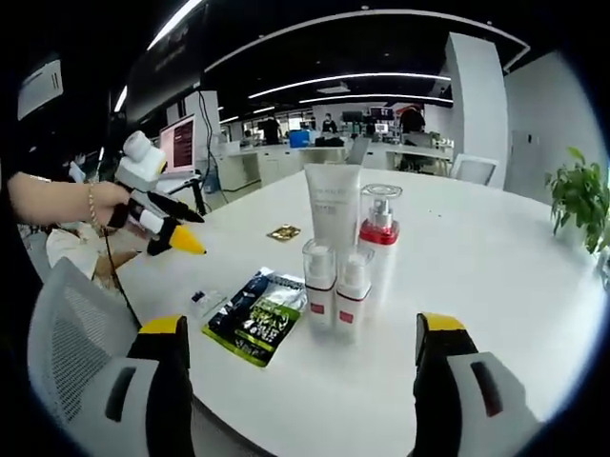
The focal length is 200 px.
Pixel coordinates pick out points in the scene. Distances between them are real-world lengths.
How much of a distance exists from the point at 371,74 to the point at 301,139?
2.93 m

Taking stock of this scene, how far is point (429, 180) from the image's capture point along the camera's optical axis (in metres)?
0.82

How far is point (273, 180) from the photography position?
3045 mm

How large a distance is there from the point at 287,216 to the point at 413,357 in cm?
47.0

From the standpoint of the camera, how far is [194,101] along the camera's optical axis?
130.63 inches

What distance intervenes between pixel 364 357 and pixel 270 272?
0.713 feet

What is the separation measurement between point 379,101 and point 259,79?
3.28m

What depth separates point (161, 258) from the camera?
0.42m

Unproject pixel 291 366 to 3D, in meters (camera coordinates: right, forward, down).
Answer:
(-0.012, 0.190, 0.155)

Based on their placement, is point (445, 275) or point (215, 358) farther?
point (445, 275)

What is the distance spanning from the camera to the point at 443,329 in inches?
2.71

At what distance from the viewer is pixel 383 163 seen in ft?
7.17

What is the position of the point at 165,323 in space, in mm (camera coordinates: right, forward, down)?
(-71, 78, 49)

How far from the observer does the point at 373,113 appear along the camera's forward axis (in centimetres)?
436.3

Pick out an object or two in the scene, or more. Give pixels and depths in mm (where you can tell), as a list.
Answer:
- white table (477, 257)
- mesh chair (76, 333)
- tall white tube (333, 205): 206 mm
- red band (379, 228)

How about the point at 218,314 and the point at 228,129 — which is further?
the point at 228,129

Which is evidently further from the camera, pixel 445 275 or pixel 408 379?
pixel 445 275

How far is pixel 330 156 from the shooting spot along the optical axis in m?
2.78
